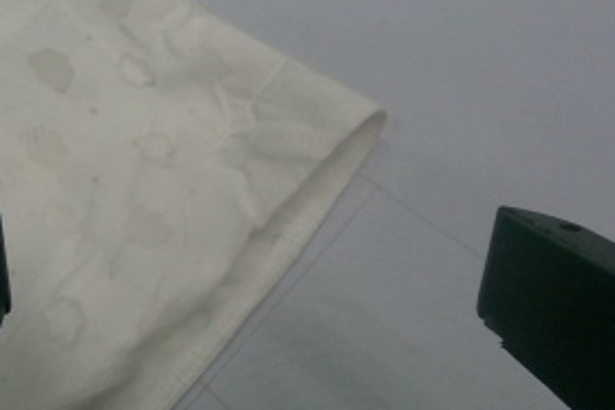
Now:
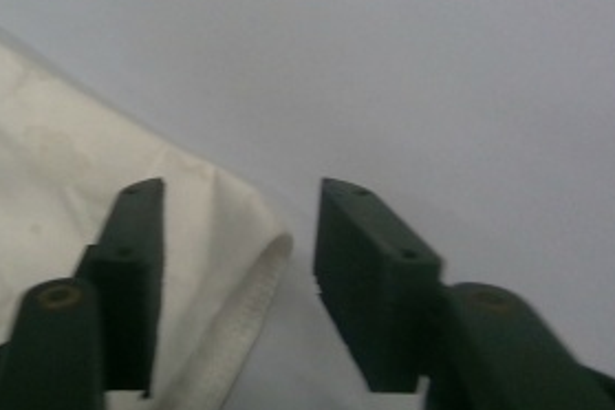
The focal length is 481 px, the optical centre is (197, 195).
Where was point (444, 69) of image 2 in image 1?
out of view
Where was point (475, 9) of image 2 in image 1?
out of view
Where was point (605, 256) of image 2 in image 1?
out of view
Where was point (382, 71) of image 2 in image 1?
out of view
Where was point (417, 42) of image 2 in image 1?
out of view
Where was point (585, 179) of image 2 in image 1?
out of view
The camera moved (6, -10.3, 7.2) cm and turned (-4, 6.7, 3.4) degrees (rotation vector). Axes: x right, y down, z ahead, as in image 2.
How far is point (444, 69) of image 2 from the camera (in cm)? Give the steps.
Same point in image 1: out of view, so can't triangulate
Depth ≈ 14.6 cm
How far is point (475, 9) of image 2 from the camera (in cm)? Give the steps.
Same point in image 1: out of view, so can't triangulate
Depth ≈ 15.3 cm
